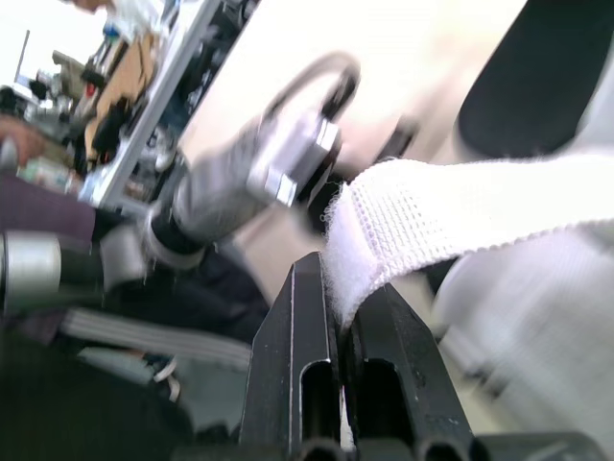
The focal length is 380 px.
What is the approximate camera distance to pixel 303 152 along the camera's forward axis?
19.4cm

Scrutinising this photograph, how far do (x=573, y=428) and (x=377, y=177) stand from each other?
0.158m

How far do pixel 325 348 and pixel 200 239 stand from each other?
255mm

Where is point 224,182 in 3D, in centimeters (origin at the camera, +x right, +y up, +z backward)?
(-5.9, 3.5, -26.3)

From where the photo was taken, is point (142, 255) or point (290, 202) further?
point (142, 255)

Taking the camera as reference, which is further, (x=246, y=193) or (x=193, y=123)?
(x=193, y=123)

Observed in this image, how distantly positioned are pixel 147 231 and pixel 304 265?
28.7 cm

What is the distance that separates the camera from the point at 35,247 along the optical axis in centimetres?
32.7

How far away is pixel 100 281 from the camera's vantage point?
1.150 ft

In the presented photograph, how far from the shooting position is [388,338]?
66mm

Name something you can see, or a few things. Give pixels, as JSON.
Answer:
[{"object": "white strap", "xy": [460, 212]}]

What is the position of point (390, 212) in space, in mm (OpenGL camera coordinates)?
(15, 4, -67)

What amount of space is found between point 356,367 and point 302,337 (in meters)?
0.010

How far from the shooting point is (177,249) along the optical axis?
0.318m

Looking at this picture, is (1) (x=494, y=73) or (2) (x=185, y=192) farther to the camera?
(2) (x=185, y=192)

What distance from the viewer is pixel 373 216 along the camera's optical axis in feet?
0.224

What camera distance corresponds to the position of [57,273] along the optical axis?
32.5cm

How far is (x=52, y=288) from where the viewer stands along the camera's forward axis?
32.3 cm
